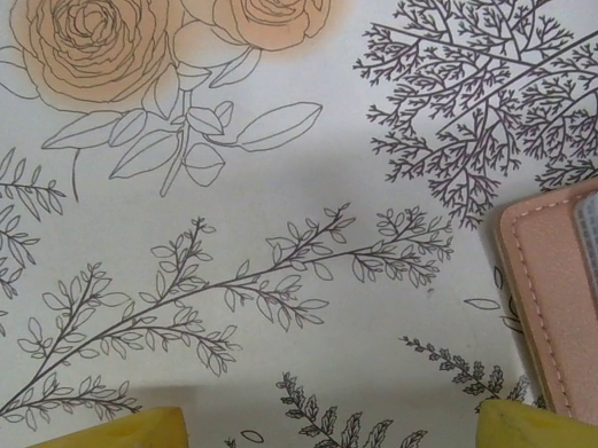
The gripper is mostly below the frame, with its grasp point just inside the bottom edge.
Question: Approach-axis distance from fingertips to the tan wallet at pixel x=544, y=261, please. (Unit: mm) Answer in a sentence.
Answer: The along-axis distance from the fingertips to the tan wallet at pixel x=544, y=261 works out to 18 mm.

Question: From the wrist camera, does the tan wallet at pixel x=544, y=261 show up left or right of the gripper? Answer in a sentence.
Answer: For alignment with the tan wallet at pixel x=544, y=261, the direction of travel is right.

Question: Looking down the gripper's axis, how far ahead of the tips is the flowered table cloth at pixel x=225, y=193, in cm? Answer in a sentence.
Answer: Ignoring sideways offset, the flowered table cloth at pixel x=225, y=193 is ahead of the fingertips along the gripper's pointing direction by 3 cm.

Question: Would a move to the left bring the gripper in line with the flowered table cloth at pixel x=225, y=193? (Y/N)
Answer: Y

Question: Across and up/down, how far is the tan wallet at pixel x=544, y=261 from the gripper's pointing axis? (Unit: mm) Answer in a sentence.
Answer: It's 46 mm to the right and 30 mm up in the gripper's frame.

